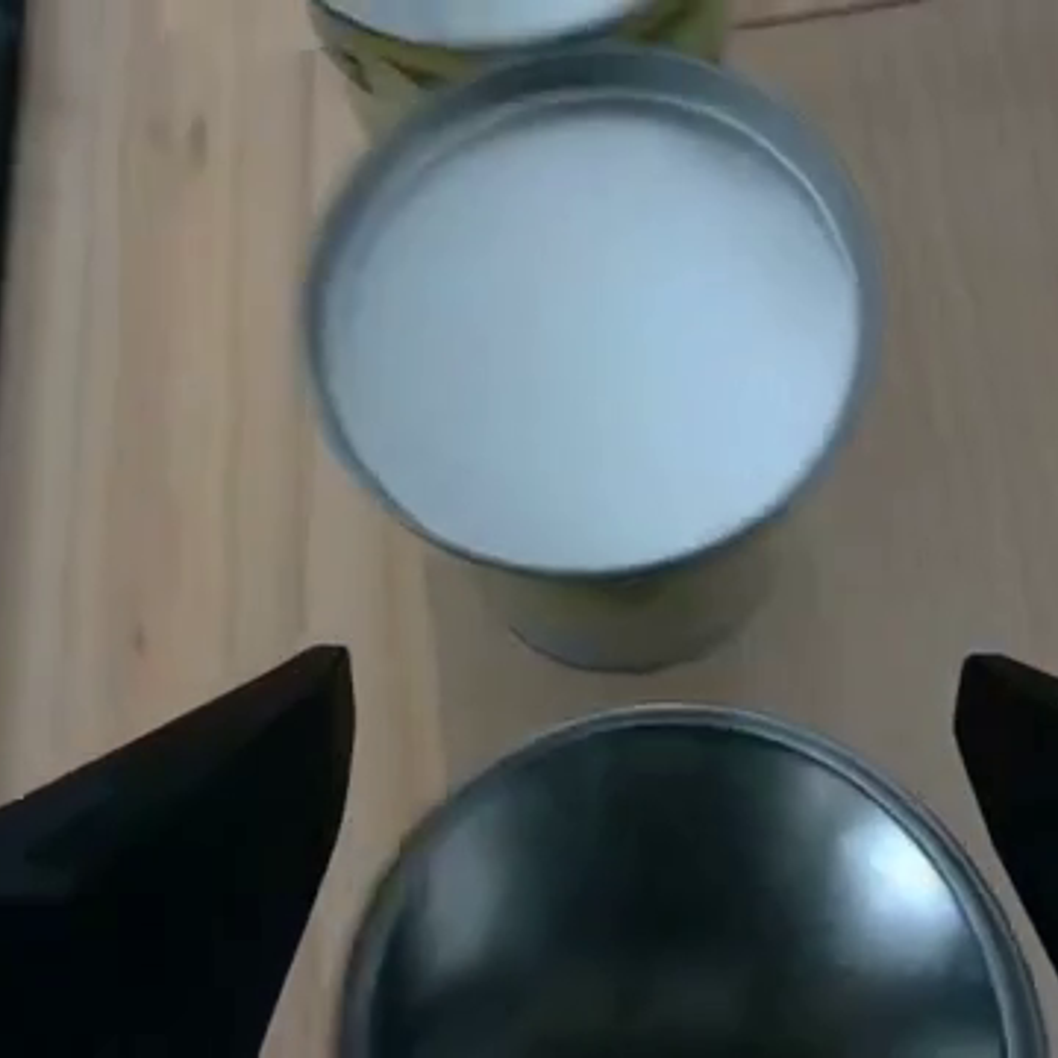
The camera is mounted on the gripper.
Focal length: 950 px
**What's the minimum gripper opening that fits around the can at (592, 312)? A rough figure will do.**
7 cm.

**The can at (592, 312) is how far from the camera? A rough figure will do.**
11 cm.

